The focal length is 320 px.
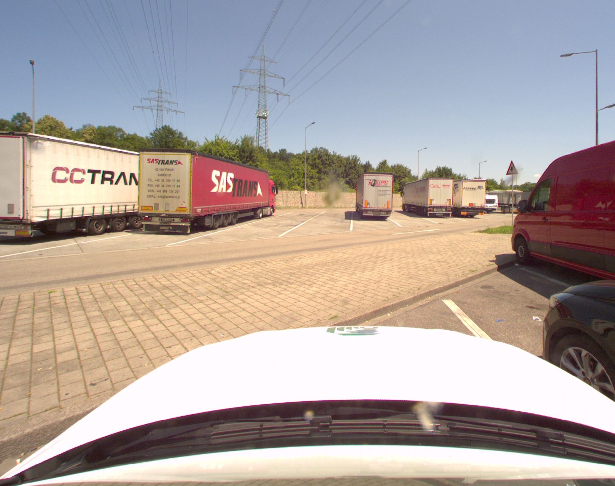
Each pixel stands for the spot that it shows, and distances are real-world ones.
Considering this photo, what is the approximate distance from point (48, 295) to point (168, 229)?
36.3 ft

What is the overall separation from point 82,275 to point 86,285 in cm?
199

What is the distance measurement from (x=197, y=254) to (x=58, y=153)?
26.3ft

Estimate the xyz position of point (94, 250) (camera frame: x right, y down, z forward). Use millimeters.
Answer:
(-7226, 168, 12240)

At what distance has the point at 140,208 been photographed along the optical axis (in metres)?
18.3

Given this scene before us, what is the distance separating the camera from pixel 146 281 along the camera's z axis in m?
6.25

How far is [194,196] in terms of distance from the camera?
1597 centimetres

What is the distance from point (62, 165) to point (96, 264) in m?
7.37

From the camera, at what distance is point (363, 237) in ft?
47.3

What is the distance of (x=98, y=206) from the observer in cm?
1584

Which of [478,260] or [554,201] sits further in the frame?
[478,260]

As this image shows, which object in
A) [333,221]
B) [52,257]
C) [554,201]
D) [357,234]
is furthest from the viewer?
[333,221]

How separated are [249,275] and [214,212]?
41.5ft

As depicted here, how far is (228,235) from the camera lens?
54.5 feet

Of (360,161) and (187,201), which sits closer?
(187,201)

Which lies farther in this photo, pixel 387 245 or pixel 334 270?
pixel 387 245

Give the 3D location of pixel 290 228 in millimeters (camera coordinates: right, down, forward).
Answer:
(-928, -881, 19537)

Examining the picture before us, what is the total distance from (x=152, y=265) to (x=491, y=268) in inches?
323

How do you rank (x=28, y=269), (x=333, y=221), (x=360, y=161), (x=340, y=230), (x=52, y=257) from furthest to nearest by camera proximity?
(x=360, y=161) > (x=333, y=221) > (x=340, y=230) > (x=52, y=257) > (x=28, y=269)

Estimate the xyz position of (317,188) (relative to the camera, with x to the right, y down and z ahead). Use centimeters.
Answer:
(188, -929, 5432)

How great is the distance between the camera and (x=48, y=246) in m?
13.0

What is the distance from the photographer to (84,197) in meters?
15.0

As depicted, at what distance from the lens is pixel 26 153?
12497 millimetres
